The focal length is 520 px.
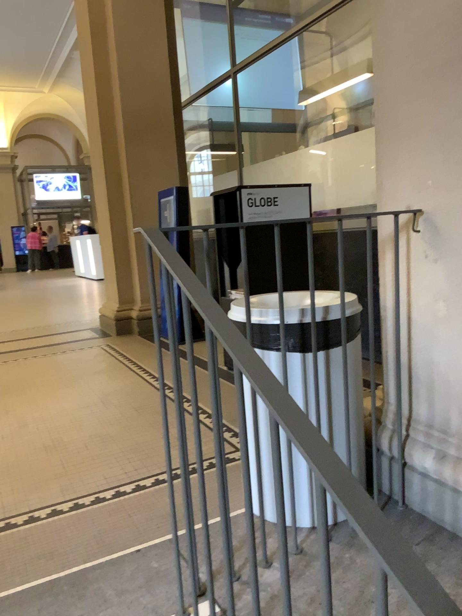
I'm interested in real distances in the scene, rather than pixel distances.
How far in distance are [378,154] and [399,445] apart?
3.35ft

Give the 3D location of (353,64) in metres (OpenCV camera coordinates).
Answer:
(0.90, -1.79, 3.82)

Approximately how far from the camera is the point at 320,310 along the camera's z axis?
1641 millimetres

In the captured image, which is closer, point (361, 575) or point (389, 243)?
point (361, 575)

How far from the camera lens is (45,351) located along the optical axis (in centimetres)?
473

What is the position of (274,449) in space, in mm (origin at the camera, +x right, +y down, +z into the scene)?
(126, 427, 1528)

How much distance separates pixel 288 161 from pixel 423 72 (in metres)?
2.90

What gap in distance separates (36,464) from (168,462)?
4.46 ft

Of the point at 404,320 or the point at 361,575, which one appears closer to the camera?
the point at 361,575

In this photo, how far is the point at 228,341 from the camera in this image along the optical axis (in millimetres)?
833

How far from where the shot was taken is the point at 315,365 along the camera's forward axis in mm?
1627

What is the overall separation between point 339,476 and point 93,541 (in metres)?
1.33

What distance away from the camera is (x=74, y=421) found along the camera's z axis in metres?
2.84

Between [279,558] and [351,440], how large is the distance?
2.27 ft

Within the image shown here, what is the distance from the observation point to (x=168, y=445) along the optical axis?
1.25 m

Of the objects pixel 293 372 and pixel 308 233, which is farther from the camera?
pixel 308 233

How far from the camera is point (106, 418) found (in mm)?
2857

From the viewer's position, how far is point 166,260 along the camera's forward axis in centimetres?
108

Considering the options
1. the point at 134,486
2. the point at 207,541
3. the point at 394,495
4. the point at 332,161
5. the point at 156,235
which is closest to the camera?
the point at 156,235

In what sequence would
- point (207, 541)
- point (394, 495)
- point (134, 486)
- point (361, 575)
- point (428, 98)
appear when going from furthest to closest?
point (134, 486)
point (394, 495)
point (428, 98)
point (361, 575)
point (207, 541)

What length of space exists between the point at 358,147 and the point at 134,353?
2.49 meters

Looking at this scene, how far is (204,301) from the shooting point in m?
0.94

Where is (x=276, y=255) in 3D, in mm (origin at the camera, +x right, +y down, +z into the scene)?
(260, -296, 2986)
